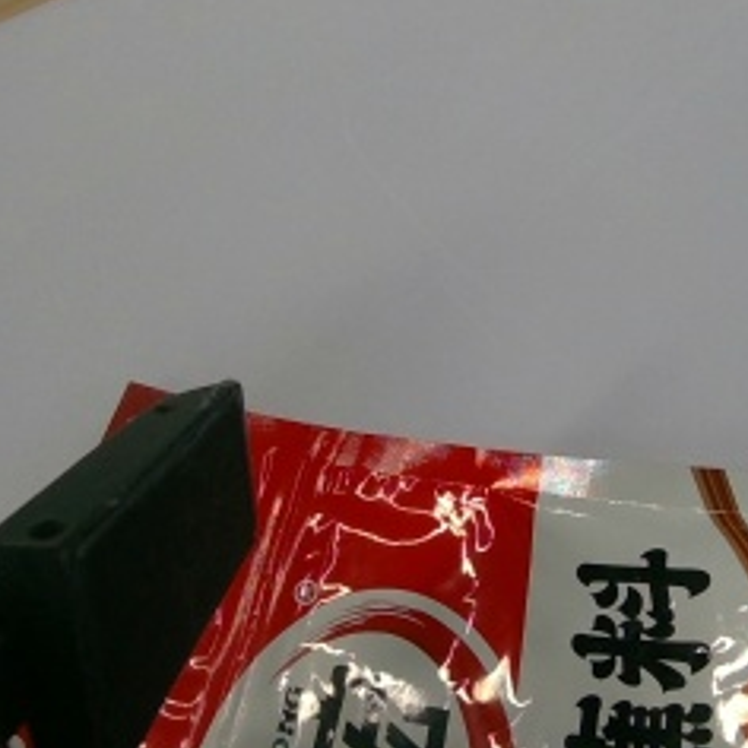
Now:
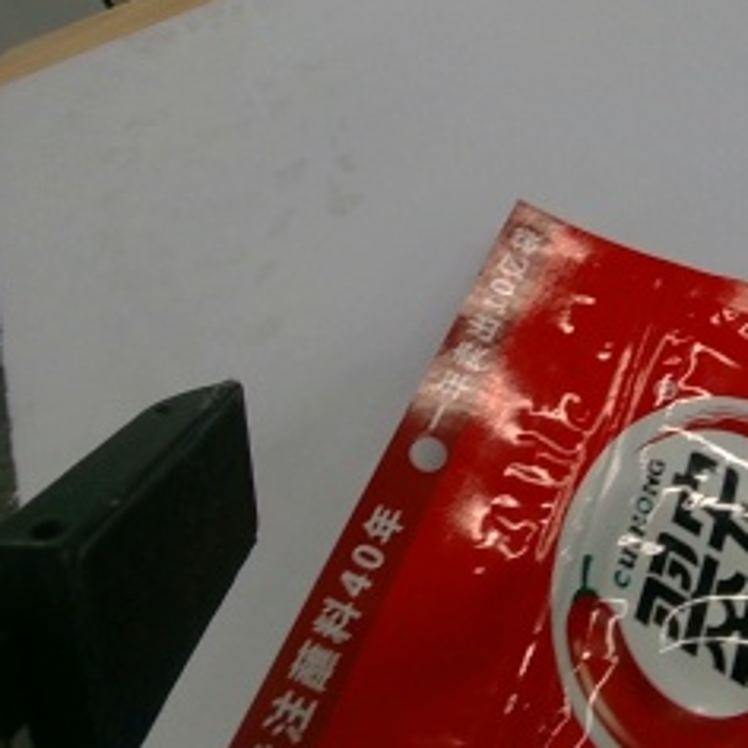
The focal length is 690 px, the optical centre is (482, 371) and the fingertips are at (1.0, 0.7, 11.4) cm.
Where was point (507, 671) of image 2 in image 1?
out of view
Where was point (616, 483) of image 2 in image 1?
[246, 729]
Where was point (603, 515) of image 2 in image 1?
out of view
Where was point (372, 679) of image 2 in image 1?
out of view
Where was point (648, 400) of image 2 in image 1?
[284, 611]
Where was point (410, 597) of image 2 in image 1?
out of view
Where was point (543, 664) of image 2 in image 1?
out of view
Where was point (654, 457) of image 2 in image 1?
[291, 684]
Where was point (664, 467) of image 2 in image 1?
[301, 695]
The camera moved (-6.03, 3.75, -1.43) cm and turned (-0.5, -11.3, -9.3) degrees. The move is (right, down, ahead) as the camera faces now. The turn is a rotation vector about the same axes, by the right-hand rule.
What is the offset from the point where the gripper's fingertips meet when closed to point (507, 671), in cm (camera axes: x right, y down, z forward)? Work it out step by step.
In image 1: out of view, so can't triangulate
Depth ≈ 13.5 cm
Right of the camera = (x - centre x) * depth / focal length = (507 - 482) * 13.5 / 690 = 0.5 cm
Down from the camera = (y - centre y) * depth / focal length = (671 - 371) * 13.5 / 690 = 5.9 cm
Offset = (right, down, depth) - fingertips = (0.5, 5.9, 13.5) - (1.0, 0.7, 11.4) = (-0.5, 5.2, 2.1) cm
Between the fingers? no
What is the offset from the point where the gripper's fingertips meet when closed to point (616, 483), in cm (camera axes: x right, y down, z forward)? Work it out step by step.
In image 1: (246, 729)
Lens distortion: small
Without the rotation = (246, 729) rotated by (0.5, 11.3, 9.3) degrees = (340, 673)
Disparity in x = 340 - 616 = -276 px
Pixels from centre = 340 - 482 = -142 px
Depth = (focal length * move right - pixels from centre * move ahead) / disparity = (690 * (-6.03) - (-142) * (-1.43)) / (-276) = (-4160.7 - 203.06) / (-276) = -4363.76 / (-276) = 15.8 cm
Right of the camera = (x - centre x) * depth / focal length = (616 - 482) * 15.8 / 690 = 3.1 cm
Down from the camera = (y - centre y) * depth / focal length = (483 - 371) * 15.8 / 690 = 2.6 cm
Offset = (right, down, depth) - fingertips = (3.1, 2.6, 15.8) - (1.0, 0.7, 11.4) = (2.1, 1.9, 4.4) cm
Between the fingers? no
